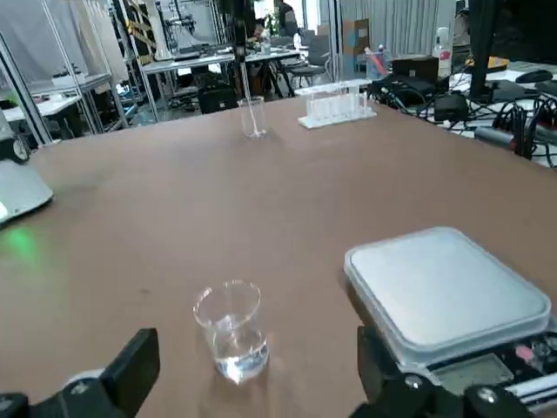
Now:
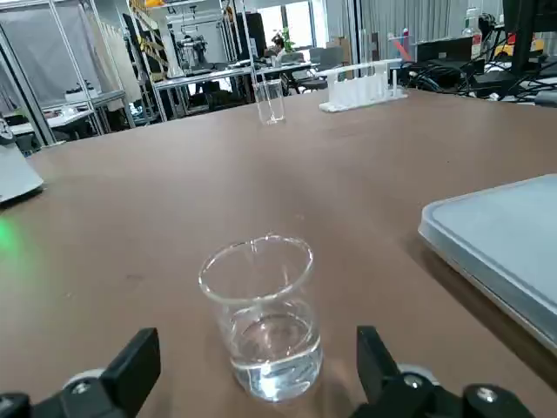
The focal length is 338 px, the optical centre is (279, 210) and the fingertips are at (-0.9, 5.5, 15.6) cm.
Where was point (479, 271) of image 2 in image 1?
[370, 306]
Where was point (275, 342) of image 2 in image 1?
[240, 345]
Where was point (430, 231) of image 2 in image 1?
[349, 271]
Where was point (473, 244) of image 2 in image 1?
[371, 288]
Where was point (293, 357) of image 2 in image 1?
[251, 353]
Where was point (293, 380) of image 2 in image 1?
[251, 367]
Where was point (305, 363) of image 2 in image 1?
[258, 356]
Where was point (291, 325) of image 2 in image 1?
[250, 335]
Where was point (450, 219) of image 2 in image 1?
[362, 264]
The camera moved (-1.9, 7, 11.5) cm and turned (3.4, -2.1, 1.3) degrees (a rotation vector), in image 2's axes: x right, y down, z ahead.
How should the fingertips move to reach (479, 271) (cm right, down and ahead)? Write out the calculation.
In image 1: (370, 306)
Lens distortion: small
Corrected for the turn = (370, 306) rotated by (-3.4, 2.1, -1.3) degrees = (388, 327)
Parallax in x = 388 - 479 = -91 px
Pixels from centre = 388 - 279 = 109 px
Depth = (focal length * move right - pixels from centre * move ahead) / parallax = (338 * (-1.9) - 109 * 11.5) / (-91) = (-642.2 - 1253.5) / (-91) = -1895.7 / (-91) = 20.8 cm
Right of the camera = (x - centre x) * depth / focal length = (479 - 279) * 20.8 / 338 = 12.3 cm
Down from the camera = (y - centre y) * depth / focal length = (271 - 210) * 20.8 / 338 = 3.8 cm
From the fingertips = (right, down, depth) - fingertips = (12.3, 3.8, 20.8) - (-0.9, 5.5, 15.6) = (13.2, -1.7, 5.2) cm
Would closing now pinch that exact spot? no
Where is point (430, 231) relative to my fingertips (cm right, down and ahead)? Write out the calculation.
In image 1: (349, 271)
Lens distortion: small
Corrected for the turn = (349, 271) rotated by (-3.4, 2.1, -1.3) degrees = (365, 291)
Parallax in x = 365 - 430 = -65 px
Pixels from centre = 365 - 279 = 86 px
Depth = (focal length * move right - pixels from centre * move ahead) / parallax = (338 * (-1.9) - 86 * 11.5) / (-65) = (-642.2 - 989) / (-65) = -1631.2 / (-65) = 25.1 cm
Right of the camera = (x - centre x) * depth / focal length = (430 - 279) * 25.1 / 338 = 11.2 cm
Down from the camera = (y - centre y) * depth / focal length = (231 - 210) * 25.1 / 338 = 1.6 cm
From the fingertips = (right, down, depth) - fingertips = (11.2, 1.6, 25.1) - (-0.9, 5.5, 15.6) = (12.1, -3.9, 9.5) cm
Would closing now pinch that exact spot? no
